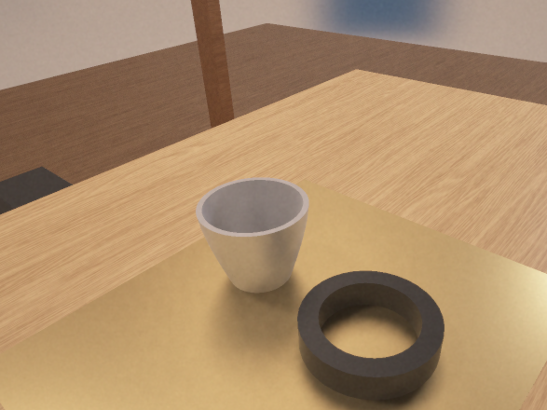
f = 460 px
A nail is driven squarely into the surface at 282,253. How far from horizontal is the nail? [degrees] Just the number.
13

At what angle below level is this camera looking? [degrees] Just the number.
31

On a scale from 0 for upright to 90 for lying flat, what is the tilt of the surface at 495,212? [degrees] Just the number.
90

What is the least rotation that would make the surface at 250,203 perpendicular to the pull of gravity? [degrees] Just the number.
78

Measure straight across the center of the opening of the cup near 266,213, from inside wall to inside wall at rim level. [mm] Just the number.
84

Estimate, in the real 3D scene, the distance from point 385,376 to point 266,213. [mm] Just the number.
194

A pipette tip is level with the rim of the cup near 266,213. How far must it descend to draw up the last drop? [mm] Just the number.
71

